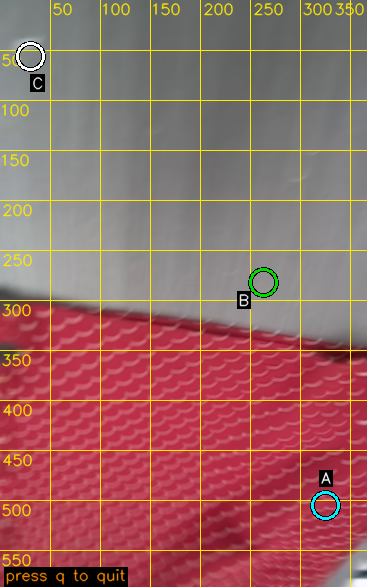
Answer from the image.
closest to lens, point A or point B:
Point B
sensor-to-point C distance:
151 millimetres
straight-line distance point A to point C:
422 millimetres
